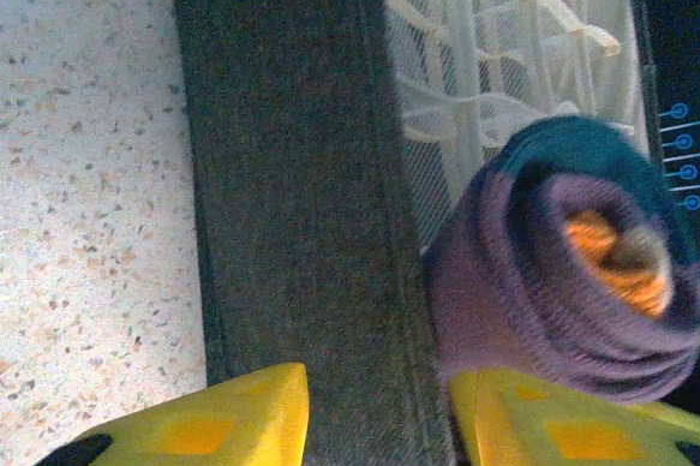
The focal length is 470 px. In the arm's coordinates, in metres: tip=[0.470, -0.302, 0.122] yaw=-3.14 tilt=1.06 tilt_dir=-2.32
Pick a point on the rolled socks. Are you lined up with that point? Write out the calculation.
Rolled socks: at (564, 268)
Spot straight below the gripper: (152, 360)
Offset right in the image ≈ 0.012 m
Offset up in the image ≈ 0.023 m
Image right, in the arm's axes = (cos(yaw), sin(yaw)) = (cos(-3.14), sin(-3.14)) = (-1.000, -0.002)
Image up, in the arm's axes = (-sin(yaw), cos(yaw)) = (0.002, -1.000)
Move = offset right · image right + offset up · image up = 0.012 · (-1.000, -0.002) + 0.023 · (0.002, -1.000) = (-0.012, -0.023) m
Target = tip + move = (0.470, -0.302) + (-0.012, -0.023) = (0.458, -0.325) m
Length of the move = √((-0.012)² + (-0.023)²) = 0.026 m
Lined up (within 0.02 m)? 0.026 ≥ 0.02, so no
